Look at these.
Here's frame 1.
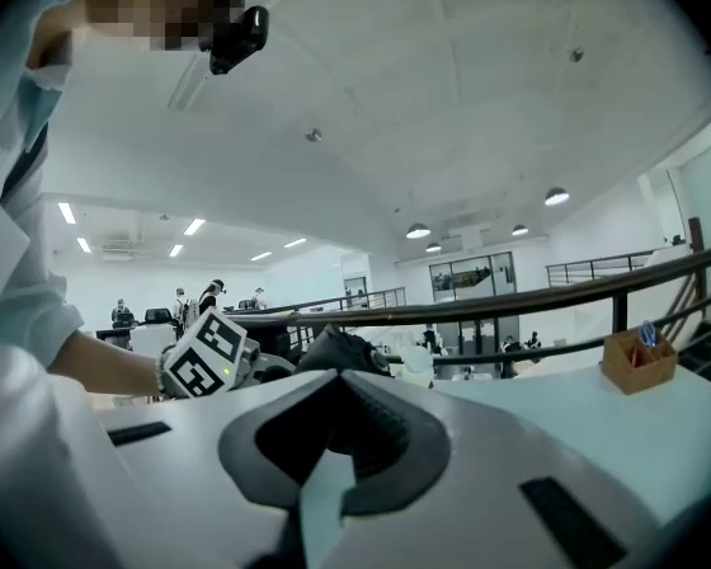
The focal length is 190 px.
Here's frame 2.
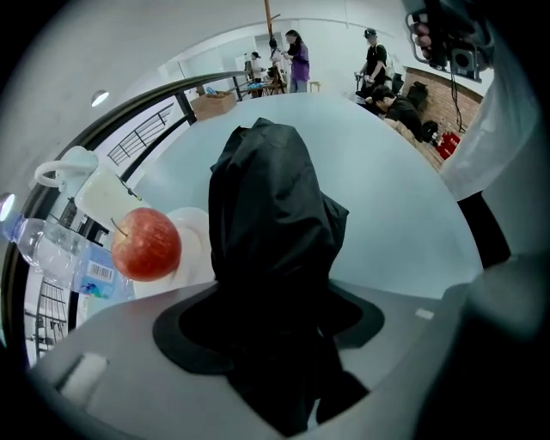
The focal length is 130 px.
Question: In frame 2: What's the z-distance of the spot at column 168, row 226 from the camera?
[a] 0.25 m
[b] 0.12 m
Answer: [b]

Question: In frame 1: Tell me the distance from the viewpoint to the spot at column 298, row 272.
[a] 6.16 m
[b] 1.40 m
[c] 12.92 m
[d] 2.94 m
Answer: [a]

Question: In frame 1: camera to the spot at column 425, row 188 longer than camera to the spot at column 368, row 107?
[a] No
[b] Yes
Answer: [b]

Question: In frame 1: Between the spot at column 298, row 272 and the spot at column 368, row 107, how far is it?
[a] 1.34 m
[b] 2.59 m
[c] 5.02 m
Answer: [c]

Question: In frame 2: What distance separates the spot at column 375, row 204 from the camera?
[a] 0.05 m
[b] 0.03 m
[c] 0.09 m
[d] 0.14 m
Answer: [d]

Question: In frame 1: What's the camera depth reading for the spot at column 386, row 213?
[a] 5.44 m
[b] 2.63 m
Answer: [a]

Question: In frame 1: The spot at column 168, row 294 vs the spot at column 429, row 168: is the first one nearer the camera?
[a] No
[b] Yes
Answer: [a]

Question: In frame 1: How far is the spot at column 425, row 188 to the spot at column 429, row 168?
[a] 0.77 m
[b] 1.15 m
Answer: [a]

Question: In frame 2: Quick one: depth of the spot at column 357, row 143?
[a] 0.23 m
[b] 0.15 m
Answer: [a]

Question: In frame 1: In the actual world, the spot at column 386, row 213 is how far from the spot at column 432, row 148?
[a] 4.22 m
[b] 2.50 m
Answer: [b]

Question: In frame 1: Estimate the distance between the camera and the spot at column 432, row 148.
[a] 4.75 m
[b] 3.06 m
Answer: [b]

